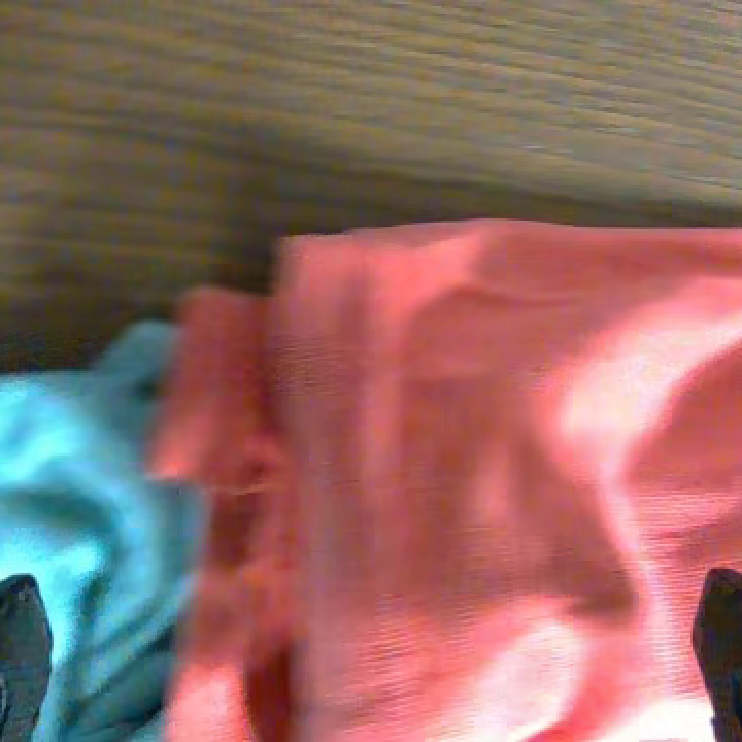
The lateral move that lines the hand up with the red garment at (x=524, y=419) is 2.9 cm right.
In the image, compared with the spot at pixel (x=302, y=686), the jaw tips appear higher.
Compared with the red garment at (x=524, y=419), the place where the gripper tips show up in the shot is lower.
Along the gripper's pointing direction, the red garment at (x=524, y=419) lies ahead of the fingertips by 4.2 cm.
